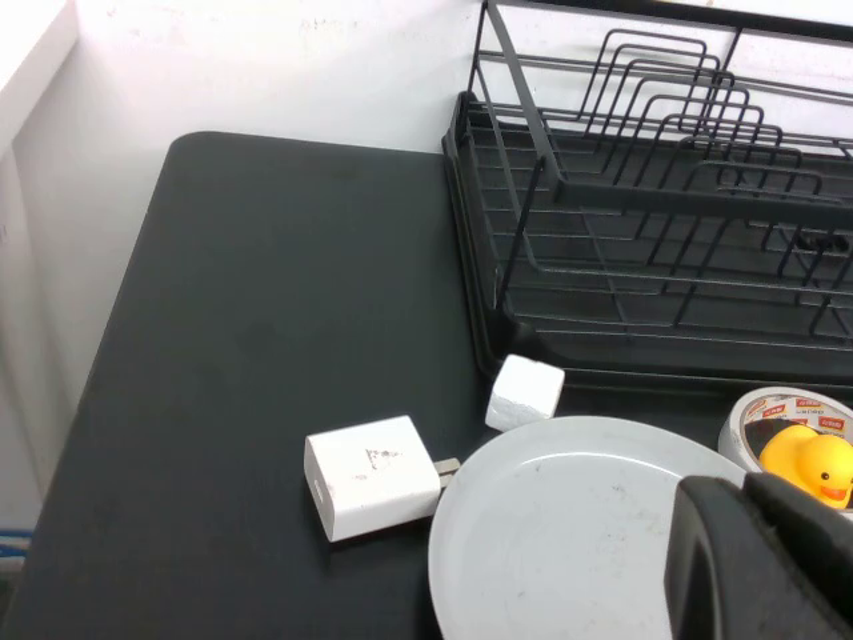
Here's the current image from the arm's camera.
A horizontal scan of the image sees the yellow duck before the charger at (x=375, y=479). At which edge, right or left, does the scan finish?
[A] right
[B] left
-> B
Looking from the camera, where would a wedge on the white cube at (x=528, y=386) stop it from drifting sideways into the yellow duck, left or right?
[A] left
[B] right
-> B
